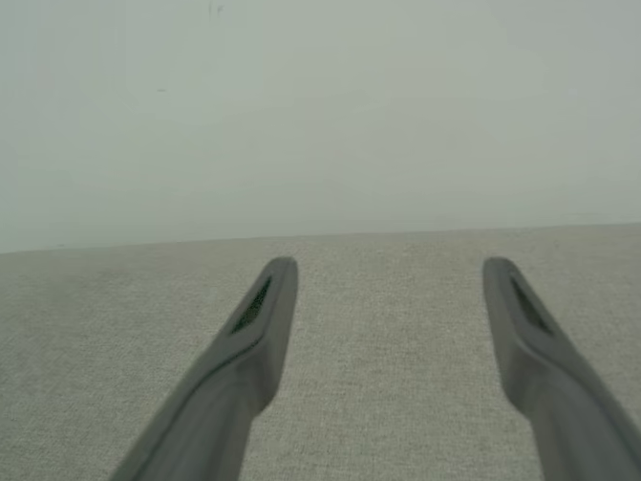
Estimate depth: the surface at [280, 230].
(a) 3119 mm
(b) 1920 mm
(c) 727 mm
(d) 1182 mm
c
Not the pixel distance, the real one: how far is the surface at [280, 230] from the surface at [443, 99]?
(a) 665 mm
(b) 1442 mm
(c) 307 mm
c
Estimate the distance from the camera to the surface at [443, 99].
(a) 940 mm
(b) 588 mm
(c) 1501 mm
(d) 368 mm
b
